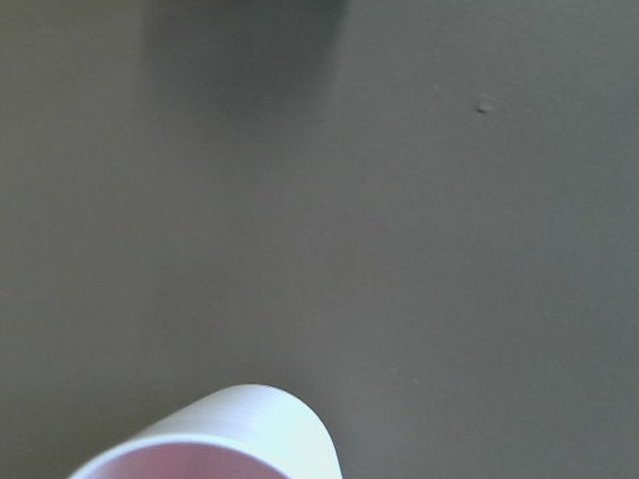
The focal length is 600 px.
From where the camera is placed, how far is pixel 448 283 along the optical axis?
0.711ft

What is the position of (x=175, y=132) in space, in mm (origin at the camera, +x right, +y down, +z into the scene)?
(-56, -42, 232)

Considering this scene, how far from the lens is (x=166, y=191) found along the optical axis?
232 millimetres

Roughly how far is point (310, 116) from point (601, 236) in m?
0.111

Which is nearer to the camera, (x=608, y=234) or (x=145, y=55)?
(x=608, y=234)

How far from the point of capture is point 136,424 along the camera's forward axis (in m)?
0.228

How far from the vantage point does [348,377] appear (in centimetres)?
22.0

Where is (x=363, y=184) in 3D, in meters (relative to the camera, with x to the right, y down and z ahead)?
(0.016, -0.020, 0.222)

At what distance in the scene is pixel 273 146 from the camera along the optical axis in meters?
0.227

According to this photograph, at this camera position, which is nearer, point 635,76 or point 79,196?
point 635,76

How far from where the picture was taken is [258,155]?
22.8 centimetres

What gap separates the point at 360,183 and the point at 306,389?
0.078 meters

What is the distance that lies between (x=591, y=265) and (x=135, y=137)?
174mm

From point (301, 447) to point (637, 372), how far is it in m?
0.116

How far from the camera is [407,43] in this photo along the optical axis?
223mm

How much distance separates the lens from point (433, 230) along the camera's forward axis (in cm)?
21.8

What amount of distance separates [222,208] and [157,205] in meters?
0.026

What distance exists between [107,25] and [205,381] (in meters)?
0.147

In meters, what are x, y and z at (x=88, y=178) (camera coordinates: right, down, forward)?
(-0.092, -0.024, 0.236)

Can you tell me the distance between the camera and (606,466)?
0.680ft
